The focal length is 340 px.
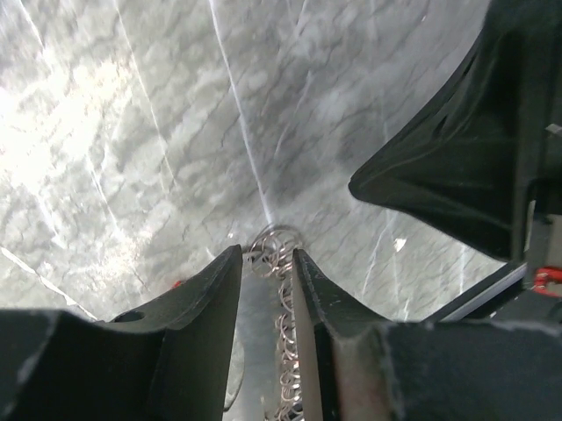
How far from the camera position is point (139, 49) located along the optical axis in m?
0.150

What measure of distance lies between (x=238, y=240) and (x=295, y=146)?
0.062 metres

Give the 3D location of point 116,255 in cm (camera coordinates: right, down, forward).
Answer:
(-8.8, 2.3, 18.5)

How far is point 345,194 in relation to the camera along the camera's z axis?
0.199 meters

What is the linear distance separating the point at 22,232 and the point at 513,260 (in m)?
0.220

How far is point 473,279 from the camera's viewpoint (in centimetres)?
24.8

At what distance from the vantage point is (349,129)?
7.27 inches

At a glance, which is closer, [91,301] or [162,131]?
[162,131]

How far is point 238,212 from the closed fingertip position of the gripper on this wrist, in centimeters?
4.7

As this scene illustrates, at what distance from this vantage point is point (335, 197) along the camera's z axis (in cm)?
19.9

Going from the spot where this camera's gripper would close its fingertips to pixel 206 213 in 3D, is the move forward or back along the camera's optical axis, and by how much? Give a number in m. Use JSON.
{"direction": "forward", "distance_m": 0.037}

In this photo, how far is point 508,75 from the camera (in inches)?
3.01

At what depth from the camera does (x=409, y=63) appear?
17.7 centimetres

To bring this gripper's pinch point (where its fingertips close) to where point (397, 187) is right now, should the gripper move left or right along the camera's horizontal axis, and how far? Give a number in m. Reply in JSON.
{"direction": "right", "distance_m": 0.057}

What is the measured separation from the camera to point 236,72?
0.532 ft

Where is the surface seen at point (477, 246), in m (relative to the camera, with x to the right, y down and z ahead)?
(0.080, 0.014, 0.139)

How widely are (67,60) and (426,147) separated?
0.151 meters

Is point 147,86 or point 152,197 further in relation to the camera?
point 152,197

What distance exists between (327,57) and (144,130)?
0.095m

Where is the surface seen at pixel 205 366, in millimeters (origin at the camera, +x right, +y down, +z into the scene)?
(-17, 36, 79)

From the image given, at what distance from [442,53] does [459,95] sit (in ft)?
0.332

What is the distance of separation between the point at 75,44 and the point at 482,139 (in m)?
0.161

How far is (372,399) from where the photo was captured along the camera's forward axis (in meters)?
0.033

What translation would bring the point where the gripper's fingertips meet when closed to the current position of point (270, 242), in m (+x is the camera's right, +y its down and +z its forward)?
(0.001, 0.000, 0.052)
